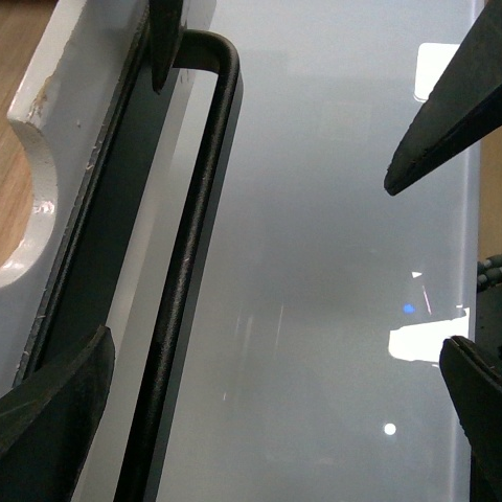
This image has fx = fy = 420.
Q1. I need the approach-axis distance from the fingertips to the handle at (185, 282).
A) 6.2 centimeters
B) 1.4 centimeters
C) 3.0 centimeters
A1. B) 1.4 centimeters

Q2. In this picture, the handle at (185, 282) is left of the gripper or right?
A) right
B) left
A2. B) left

